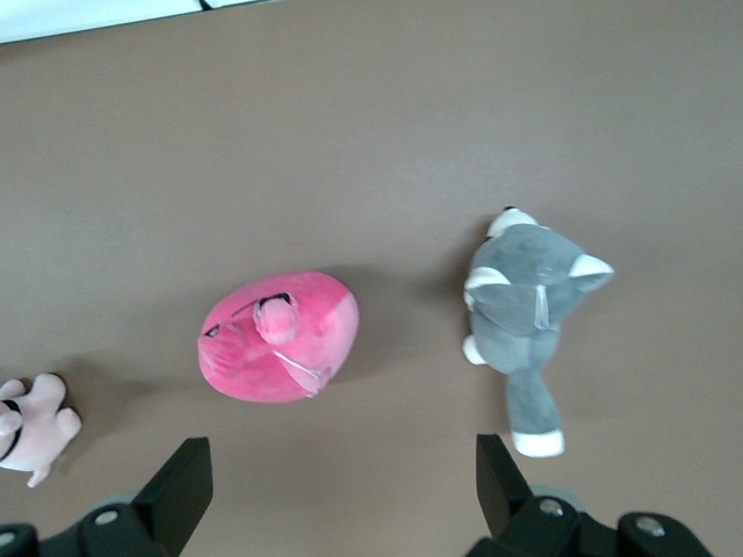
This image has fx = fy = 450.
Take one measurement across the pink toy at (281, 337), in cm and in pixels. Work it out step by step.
Actual size ≈ 15.9 cm
Edge pixels: (199, 346), (355, 330)
Apparent size = √((355 - 199)² + (346 - 330)²) = 157 px
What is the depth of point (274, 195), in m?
0.58
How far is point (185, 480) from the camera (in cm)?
12.7
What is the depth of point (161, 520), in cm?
11.5
